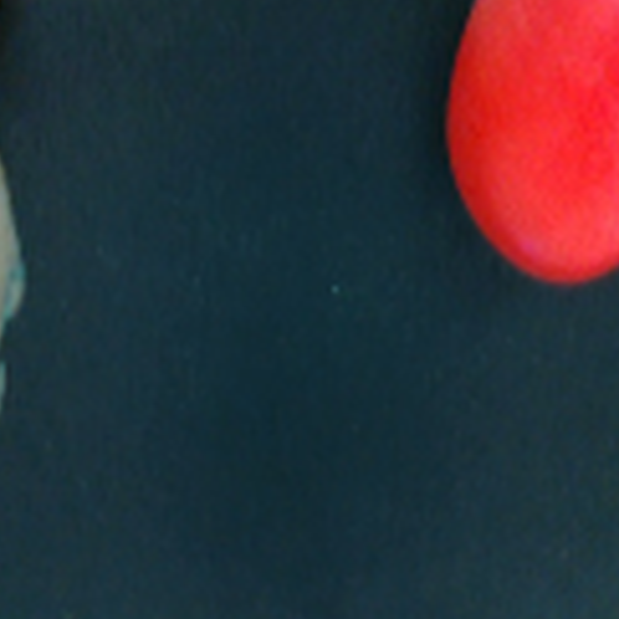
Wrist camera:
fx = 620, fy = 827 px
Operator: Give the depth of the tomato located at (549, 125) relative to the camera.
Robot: About 0.124 metres.
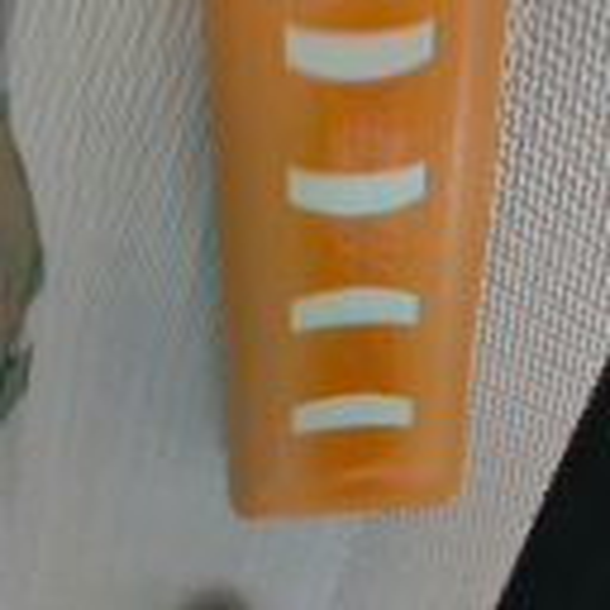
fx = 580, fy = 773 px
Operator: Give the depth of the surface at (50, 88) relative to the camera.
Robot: About 0.117 metres.
